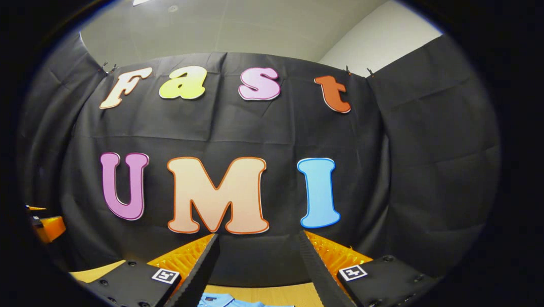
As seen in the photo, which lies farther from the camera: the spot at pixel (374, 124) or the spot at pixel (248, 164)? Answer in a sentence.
The spot at pixel (374, 124) lies farther out.
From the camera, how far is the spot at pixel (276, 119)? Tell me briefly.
Estimated at 67.6 cm.
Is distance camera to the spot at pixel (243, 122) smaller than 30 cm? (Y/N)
N
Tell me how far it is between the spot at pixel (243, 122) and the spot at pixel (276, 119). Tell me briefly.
Approximately 14.3 cm.
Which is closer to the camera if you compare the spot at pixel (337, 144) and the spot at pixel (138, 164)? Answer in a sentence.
The spot at pixel (138, 164) is the nearer one.
